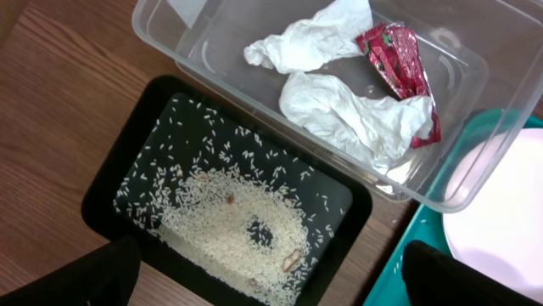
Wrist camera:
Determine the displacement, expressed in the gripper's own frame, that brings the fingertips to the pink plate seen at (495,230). right 24.8 cm; down 13.9 cm; forward 16.5 cm
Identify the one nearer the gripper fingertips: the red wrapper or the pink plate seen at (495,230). the red wrapper
